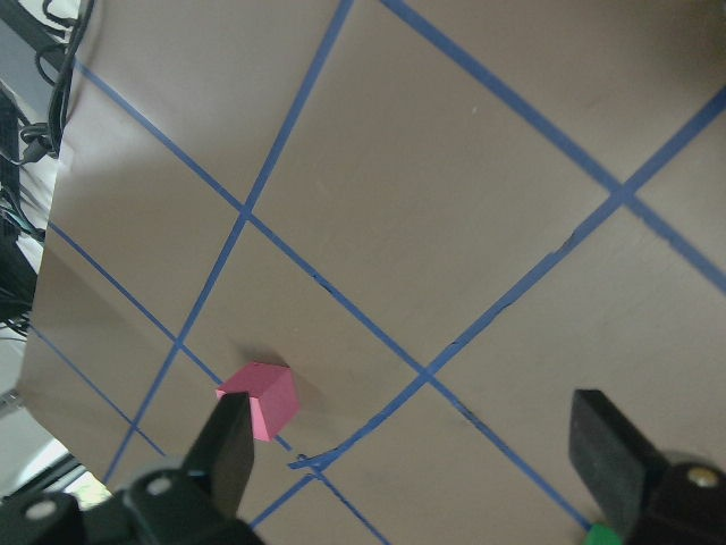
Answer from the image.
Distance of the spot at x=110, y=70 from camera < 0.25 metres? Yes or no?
no
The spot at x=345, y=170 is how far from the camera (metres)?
roughly 0.446 metres
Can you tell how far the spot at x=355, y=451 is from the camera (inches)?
roughly 23.1 inches
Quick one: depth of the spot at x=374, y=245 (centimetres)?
roughly 46.4 centimetres
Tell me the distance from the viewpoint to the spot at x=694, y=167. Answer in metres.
roughly 0.334 metres
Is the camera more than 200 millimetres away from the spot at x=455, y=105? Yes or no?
yes
